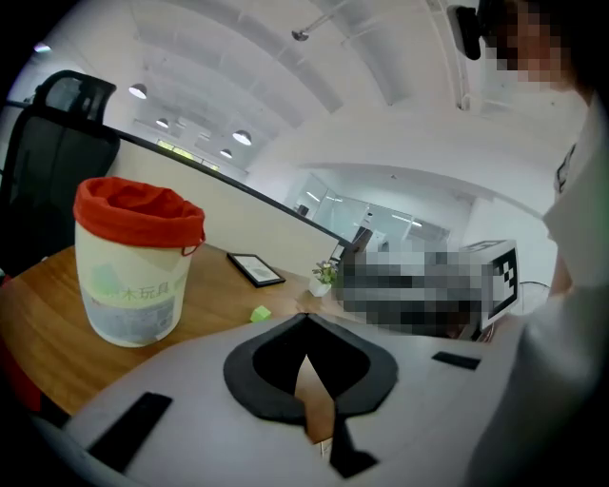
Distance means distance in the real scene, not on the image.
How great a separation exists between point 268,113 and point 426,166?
4.10m

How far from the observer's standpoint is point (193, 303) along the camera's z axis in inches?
9.51

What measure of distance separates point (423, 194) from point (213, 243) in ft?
12.74

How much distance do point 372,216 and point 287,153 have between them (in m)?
3.12

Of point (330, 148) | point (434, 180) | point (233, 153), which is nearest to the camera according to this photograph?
point (434, 180)

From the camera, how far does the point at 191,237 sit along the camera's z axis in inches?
5.89

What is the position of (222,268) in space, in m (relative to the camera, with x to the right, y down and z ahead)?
(-0.272, 0.087, 0.424)

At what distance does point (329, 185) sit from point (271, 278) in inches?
167.88

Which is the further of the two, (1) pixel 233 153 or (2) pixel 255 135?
(1) pixel 233 153

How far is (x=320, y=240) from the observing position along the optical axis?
1.08 m

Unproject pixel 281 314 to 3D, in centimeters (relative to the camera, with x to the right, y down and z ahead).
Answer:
(-6.8, 19.7, 36.3)

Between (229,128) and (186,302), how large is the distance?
233.35 inches

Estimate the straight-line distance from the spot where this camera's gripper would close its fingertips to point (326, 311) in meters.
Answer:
0.43

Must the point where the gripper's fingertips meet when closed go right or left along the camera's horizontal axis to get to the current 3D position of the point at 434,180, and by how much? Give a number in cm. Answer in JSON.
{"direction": "right", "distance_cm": 154.4}

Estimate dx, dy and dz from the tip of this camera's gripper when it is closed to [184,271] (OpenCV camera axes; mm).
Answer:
(-180, -12, 55)

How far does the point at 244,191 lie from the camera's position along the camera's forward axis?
24.66 inches

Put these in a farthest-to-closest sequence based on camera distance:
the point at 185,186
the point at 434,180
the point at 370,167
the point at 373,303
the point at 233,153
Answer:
the point at 233,153, the point at 370,167, the point at 434,180, the point at 185,186, the point at 373,303

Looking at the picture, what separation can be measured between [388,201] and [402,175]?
1787 mm

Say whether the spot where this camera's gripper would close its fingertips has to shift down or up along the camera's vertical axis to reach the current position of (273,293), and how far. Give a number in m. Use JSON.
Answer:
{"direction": "down", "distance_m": 0.114}

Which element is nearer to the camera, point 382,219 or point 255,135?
point 382,219

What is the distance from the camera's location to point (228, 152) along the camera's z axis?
4626 mm

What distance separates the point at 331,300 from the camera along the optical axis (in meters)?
0.60

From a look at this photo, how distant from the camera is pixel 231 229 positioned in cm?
63.7

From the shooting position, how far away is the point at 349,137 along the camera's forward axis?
220.5 centimetres

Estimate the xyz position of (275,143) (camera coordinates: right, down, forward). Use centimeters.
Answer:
(-102.6, -332.4, 421.0)

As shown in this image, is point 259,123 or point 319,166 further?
point 259,123

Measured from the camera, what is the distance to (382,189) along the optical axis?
3385mm
